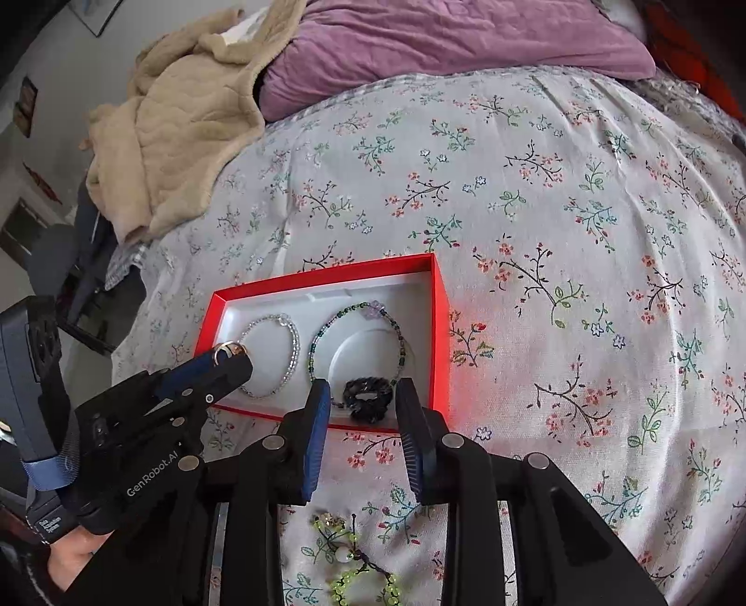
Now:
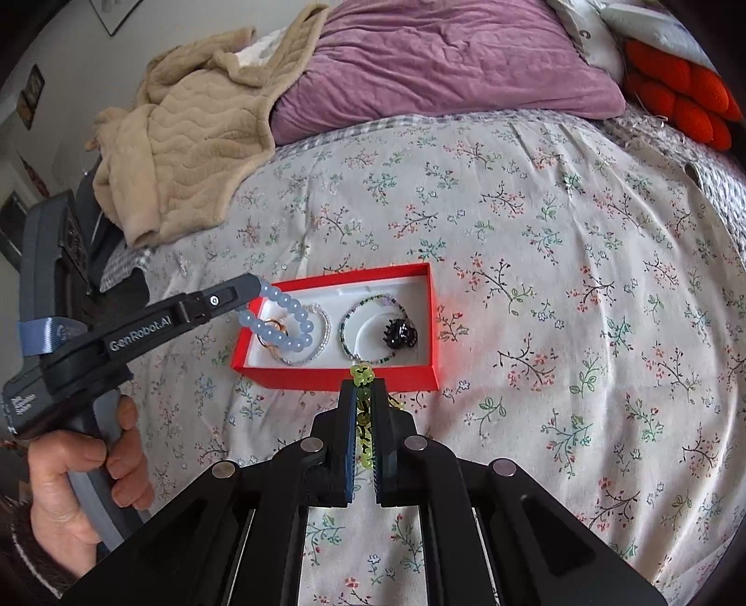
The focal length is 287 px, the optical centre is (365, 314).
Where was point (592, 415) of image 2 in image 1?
[649, 475]
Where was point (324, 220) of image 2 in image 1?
[306, 200]
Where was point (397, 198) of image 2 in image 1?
[395, 165]
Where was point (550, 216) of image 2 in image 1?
[597, 186]
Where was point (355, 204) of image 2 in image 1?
[343, 177]
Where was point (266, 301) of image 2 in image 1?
[227, 310]
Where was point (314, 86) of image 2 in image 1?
[302, 54]
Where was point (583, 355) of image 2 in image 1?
[648, 390]
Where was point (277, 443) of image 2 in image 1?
hidden
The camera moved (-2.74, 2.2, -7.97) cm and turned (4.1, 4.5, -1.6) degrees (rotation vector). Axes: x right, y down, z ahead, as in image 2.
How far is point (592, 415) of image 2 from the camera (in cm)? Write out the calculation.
Match in image 1: (649, 475)
Lens distortion: too large to triangulate
Depth by eye: about 16.3 cm
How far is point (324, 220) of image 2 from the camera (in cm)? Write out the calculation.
Match in image 1: (306, 200)
Lens distortion: too large to triangulate
Depth by eye: about 37.4 cm
